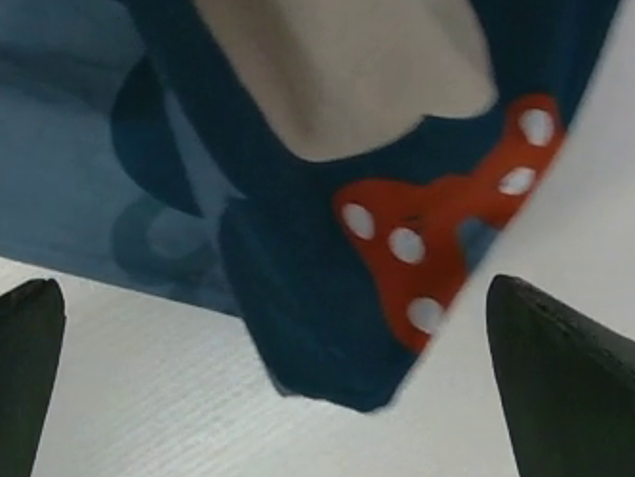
Between the spot at (353,155) and the spot at (574,289), the lens is nearest to the spot at (353,155).
The distance between the lens and the spot at (159,275) is 23.1cm.
The z-distance from the camera to the spot at (81,311) is 23.4cm.
Relative to the camera, the spot at (634,218) sits at a depth of 24.1cm.
The spot at (79,115) appears at a camera distance of 20.9cm.
